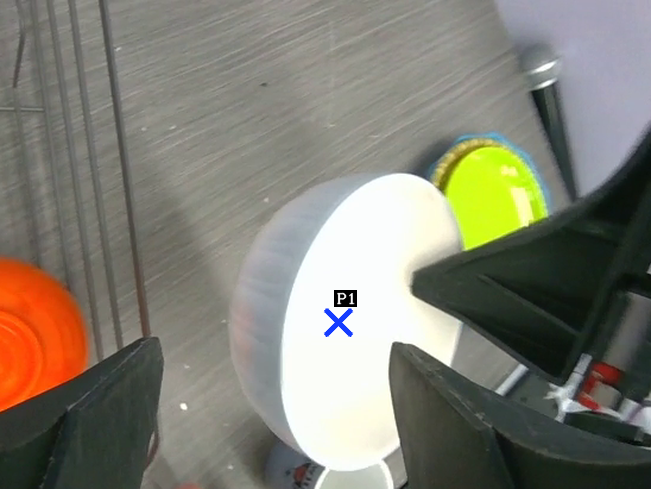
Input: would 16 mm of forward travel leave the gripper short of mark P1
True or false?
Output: true
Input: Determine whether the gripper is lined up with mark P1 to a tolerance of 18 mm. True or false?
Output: false
